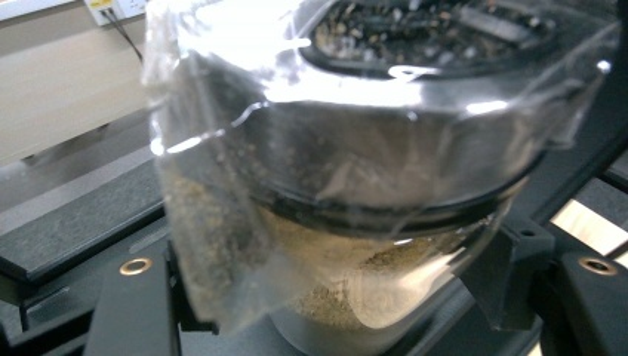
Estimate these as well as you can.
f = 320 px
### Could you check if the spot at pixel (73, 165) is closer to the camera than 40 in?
No.

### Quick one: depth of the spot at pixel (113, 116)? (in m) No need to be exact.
1.81

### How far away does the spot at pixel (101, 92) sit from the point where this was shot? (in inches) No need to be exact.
67

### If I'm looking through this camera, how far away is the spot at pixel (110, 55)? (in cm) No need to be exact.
165

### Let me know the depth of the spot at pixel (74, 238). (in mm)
1364

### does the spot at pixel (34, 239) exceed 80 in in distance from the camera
No.

